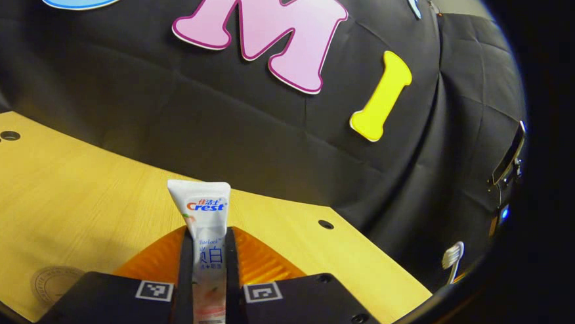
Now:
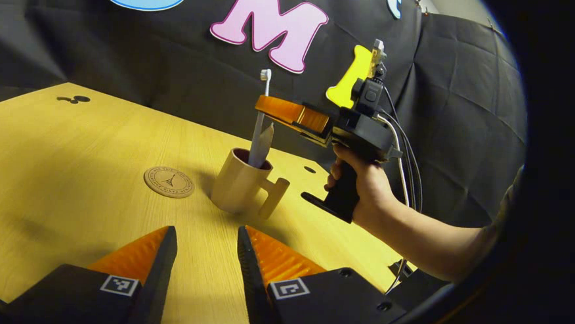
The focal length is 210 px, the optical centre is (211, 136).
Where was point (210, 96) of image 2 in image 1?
[181, 132]
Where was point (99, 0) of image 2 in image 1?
[36, 4]
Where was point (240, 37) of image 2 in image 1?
[221, 38]
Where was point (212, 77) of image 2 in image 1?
[181, 103]
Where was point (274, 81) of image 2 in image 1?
[278, 108]
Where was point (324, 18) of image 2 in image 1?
[343, 13]
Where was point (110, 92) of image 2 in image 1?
[55, 127]
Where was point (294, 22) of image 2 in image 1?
[303, 16]
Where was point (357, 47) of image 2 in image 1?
[386, 54]
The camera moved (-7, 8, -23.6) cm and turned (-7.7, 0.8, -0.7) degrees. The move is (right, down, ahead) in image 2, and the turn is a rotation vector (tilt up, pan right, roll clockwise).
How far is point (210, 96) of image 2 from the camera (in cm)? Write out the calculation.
Match in image 1: (181, 132)
Lens distortion: too large to triangulate
Depth by eye ≈ 69.5 cm
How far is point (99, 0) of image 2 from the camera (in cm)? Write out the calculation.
Match in image 1: (36, 4)
Lens distortion: too large to triangulate
Depth by eye ≈ 44.7 cm
